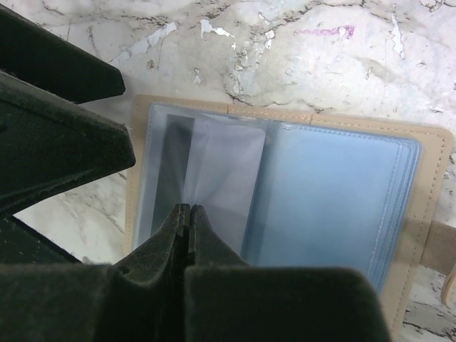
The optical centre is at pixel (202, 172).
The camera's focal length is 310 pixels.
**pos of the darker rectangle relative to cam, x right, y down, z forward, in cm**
(-1.5, -0.3, 16.2)

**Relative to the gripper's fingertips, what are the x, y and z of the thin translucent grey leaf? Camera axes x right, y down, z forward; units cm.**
(1.8, -1.9, 0.5)

